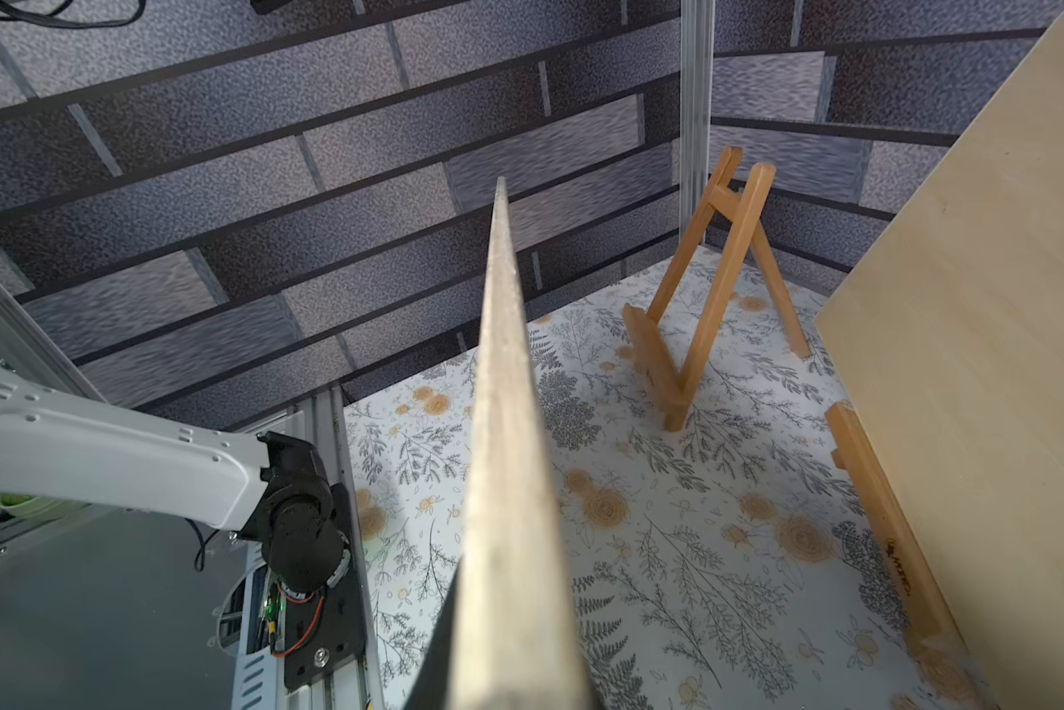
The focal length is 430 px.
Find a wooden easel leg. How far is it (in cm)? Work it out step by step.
Location: (730, 159)
Edge pixels: (652, 321), (736, 147)
Size in the image = sqrt((736 - 652)^2 + (321 - 147)^2) = 193 px
Real size ≈ 22.0 cm
Distance from the camera = focal length * real size / size in the image = 430 * 22.0 / 193 = 49.0 cm
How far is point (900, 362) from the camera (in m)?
0.387
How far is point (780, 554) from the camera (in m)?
0.376
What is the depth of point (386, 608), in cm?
40.8
